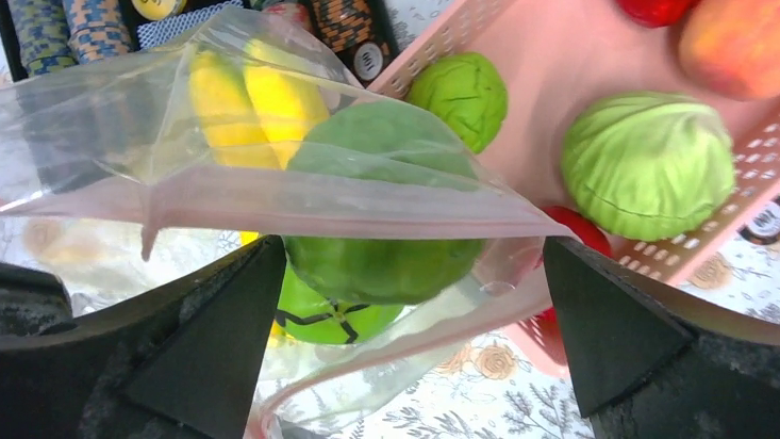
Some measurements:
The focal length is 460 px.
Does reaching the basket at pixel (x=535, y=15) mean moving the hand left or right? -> right
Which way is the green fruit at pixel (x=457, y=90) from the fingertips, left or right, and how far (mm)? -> 26 millimeters right
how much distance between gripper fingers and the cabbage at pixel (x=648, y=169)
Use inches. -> 6.7 inches
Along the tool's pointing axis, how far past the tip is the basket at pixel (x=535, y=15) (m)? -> 0.243 meters
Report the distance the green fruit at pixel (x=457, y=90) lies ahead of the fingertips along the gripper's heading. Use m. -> 0.152 meters
